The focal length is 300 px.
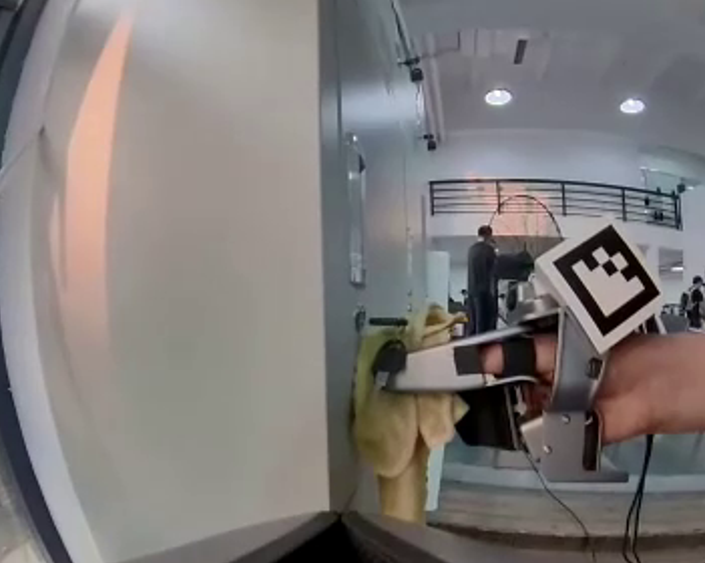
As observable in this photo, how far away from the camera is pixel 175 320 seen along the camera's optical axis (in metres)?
0.194

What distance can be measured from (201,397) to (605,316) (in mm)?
261

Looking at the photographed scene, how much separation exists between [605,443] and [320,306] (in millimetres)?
209

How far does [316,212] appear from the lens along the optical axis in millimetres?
165

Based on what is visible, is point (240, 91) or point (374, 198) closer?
point (240, 91)

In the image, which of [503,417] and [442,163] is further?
[442,163]

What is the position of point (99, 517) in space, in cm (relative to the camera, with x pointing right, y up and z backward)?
(-35.6, -30.3, -25.1)

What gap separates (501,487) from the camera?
1224 mm

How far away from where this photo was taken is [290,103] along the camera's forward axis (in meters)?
0.174

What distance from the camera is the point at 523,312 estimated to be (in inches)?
7.07

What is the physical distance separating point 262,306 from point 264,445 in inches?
3.52

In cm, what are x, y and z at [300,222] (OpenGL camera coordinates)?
(-2.8, 3.3, -16.7)

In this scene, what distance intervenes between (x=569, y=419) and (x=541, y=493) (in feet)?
5.234

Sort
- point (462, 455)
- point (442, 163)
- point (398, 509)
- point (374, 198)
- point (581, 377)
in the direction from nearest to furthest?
point (581, 377) → point (398, 509) → point (374, 198) → point (462, 455) → point (442, 163)

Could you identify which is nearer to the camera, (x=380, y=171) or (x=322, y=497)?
(x=322, y=497)

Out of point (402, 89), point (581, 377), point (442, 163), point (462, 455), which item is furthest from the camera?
point (442, 163)

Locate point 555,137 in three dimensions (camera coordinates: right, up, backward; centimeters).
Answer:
(323.0, 248.1, -448.9)

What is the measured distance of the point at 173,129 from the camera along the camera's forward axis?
0.205m

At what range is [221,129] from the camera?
18.9 cm

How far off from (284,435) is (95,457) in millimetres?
289

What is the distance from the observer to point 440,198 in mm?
5153

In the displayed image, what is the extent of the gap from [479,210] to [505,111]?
172.4 centimetres

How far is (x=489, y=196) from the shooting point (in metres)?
4.866
